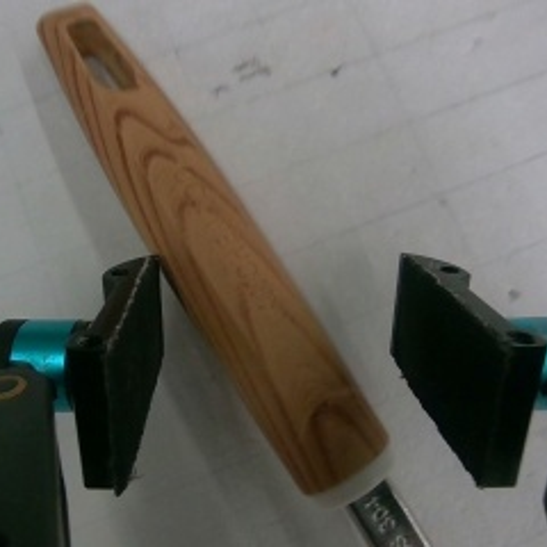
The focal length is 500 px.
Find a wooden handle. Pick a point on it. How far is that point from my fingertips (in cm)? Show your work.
Where the fingertips would meet: at (266, 301), depth: about 11.2 cm
Wooden handle: at (249, 311), depth: about 9.3 cm
Forward = object depth - fingertip depth = 9.3 - 11.2 = -1.9 cm
Right of the fingertips: about -0.5 cm
Down from the fingertips: about 0.1 cm
Straight-line distance = sqrt(forward^2 + right^2 + down^2) = sqrt((-1.9)^2 + (-0.5)^2 + 0.1^2) = 2.0 cm
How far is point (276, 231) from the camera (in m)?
0.117
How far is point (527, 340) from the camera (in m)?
0.066
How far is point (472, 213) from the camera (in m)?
0.118
